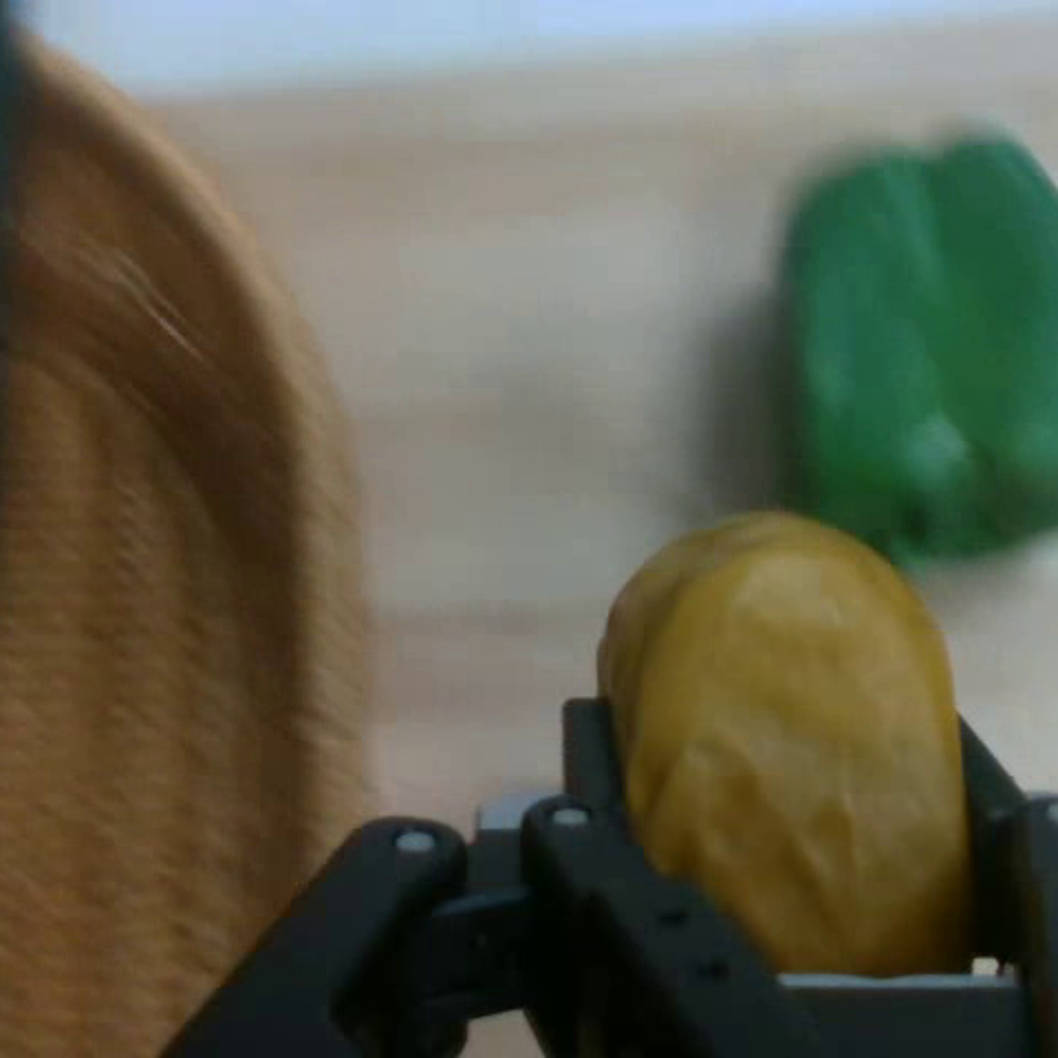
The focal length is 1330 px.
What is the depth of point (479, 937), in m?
0.13
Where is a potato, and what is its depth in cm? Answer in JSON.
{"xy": [783, 739], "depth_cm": 14.4}
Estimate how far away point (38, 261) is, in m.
0.33
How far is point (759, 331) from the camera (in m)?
0.35
